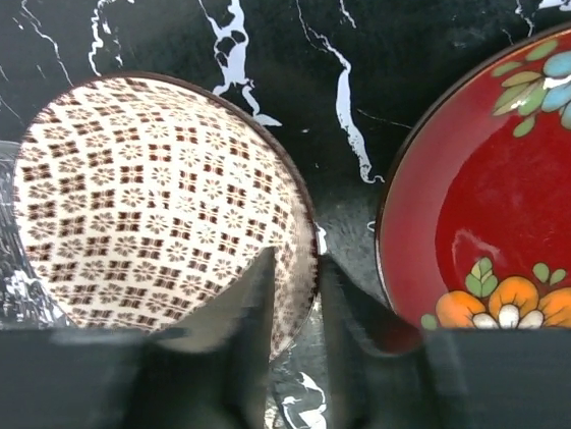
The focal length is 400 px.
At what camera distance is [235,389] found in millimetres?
61

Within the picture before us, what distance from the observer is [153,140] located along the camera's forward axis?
15.9 centimetres

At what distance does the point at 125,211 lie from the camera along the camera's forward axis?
17.5 cm

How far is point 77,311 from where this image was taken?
16.6cm

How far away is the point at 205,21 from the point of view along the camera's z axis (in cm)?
16.6

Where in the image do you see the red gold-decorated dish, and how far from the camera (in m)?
[518,216], 0.156 m

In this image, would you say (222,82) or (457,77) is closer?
(457,77)

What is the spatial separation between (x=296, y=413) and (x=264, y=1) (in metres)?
0.219

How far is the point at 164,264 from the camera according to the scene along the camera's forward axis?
0.183m

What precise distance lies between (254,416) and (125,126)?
0.379 ft

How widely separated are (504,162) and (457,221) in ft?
0.095

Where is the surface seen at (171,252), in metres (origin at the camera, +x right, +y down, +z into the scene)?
(-0.052, 0.017, 0.184)

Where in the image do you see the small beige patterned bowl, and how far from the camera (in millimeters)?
[143,195], 175 millimeters

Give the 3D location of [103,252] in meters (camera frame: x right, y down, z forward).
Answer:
(-0.079, 0.016, 0.174)

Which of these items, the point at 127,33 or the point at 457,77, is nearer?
the point at 457,77

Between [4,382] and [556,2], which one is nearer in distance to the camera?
[4,382]

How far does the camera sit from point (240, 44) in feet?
0.543

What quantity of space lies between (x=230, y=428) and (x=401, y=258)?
0.381 feet

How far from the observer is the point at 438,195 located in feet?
0.512
